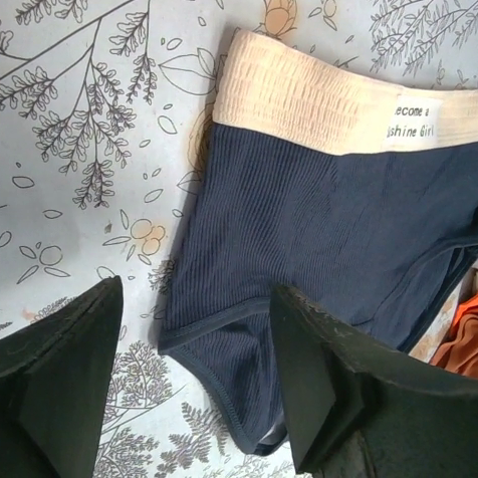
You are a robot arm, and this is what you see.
### Please estimate how far the label at (413, 122) lies ahead of the gripper tips along its pointing axis.
1. 0.13 m
2. 0.04 m
3. 0.07 m
1. 0.13 m

### How big is the sideways gap from the hand to the underwear at (353, 159), and which way?
1. right 0.08 m
2. left 0.08 m
1. right 0.08 m

### my fingertips and the tan waistband at (288, 96): how far apart?
1. 0.05 m
2. 0.09 m
2. 0.09 m

### how much left or right till im lined up with the label at (413, 122)
1. right 0.12 m
2. left 0.12 m
1. right 0.12 m

### Estimate how much forward motion is left before the fingertips draw even with the underwear at (353, 159).
1. 0.04 m
2. 0.06 m
3. 0.14 m
4. 0.09 m
4. 0.09 m

